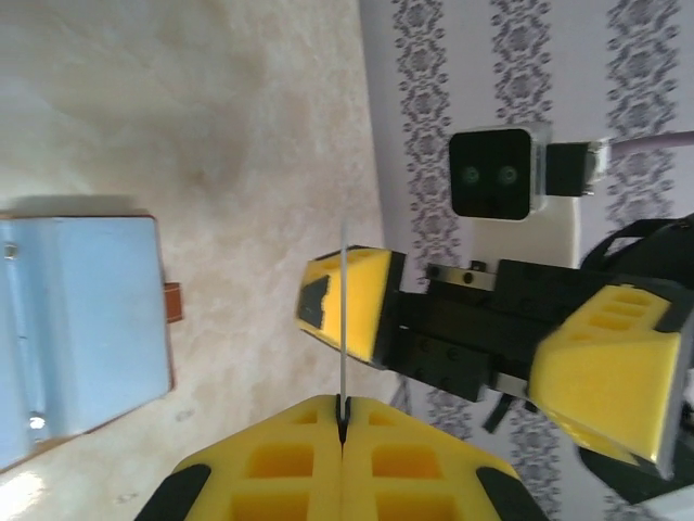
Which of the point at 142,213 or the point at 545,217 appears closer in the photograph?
the point at 545,217

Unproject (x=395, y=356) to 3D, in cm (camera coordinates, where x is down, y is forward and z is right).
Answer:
(4.9, 22.8, 3.0)

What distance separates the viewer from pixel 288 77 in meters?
0.40

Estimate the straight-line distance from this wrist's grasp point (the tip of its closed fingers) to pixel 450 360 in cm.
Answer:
12.7

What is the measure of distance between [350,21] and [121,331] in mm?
505

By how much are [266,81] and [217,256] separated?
16.5cm

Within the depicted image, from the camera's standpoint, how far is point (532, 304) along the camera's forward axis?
187 millimetres

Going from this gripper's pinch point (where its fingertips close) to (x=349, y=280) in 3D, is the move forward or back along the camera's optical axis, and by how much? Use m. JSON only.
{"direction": "forward", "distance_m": 0.099}

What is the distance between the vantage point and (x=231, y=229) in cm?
31.5

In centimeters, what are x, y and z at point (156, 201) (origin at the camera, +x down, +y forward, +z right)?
(-3.7, 25.1, -10.8)

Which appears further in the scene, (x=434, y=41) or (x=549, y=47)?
(x=434, y=41)

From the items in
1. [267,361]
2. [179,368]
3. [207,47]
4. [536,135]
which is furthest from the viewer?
[267,361]

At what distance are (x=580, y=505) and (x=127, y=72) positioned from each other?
76.3 centimetres

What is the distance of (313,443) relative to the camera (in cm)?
7.1

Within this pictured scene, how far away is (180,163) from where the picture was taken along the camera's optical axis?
0.27 metres

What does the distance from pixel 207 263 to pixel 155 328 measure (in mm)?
72

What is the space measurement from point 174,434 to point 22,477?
0.282 ft

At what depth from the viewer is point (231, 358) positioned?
1.018 ft

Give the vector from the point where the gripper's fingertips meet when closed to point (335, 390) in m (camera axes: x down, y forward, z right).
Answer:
(0.105, 0.379, -0.005)

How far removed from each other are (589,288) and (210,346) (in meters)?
0.23

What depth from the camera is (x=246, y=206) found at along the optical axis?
0.33 meters

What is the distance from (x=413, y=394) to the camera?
0.74 metres

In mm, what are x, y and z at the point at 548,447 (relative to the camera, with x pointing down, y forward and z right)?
(279, 642, 317)

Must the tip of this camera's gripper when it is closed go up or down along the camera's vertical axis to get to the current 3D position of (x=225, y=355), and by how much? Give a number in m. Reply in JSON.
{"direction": "down", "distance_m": 0.031}

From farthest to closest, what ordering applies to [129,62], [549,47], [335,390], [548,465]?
[548,465] → [549,47] → [335,390] → [129,62]

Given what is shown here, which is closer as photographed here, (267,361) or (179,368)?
(179,368)

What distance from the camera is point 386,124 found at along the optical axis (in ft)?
2.11
